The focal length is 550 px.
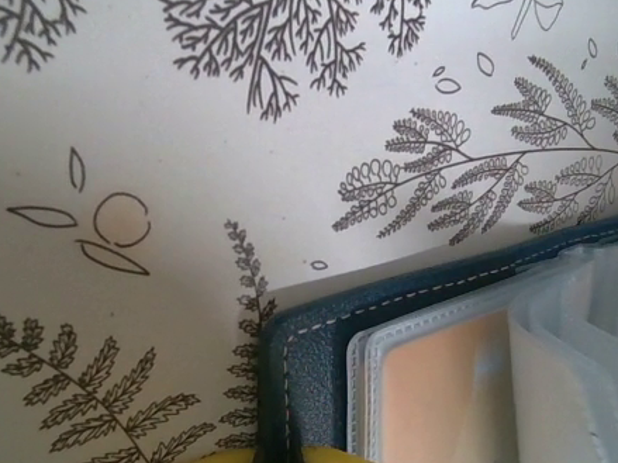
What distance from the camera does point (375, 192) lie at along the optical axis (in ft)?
0.311

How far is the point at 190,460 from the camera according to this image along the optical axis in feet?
0.270

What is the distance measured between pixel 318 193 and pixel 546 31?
6.2 centimetres

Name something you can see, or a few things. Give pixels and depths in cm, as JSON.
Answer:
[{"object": "orange-tan card", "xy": [439, 382], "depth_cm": 10.4}, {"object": "card holder", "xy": [309, 368], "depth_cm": 8.9}, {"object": "table", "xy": [166, 142], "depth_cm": 7.2}]

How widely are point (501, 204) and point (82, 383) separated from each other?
0.087 m

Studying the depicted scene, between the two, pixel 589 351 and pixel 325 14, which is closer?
pixel 325 14

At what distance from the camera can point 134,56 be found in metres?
0.067

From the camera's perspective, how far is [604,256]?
0.425 ft

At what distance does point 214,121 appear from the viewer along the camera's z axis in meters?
0.075

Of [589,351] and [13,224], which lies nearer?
[13,224]

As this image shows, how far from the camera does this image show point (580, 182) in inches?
5.16

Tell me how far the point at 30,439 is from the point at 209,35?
58mm

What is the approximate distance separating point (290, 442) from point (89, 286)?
42 mm

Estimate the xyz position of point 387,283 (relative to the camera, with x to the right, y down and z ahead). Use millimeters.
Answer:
(14, 9, 98)

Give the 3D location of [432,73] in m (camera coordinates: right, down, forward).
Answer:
(0.021, -0.027, 0.097)

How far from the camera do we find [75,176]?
0.065m

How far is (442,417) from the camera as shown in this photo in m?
0.106

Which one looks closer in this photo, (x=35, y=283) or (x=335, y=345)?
(x=35, y=283)
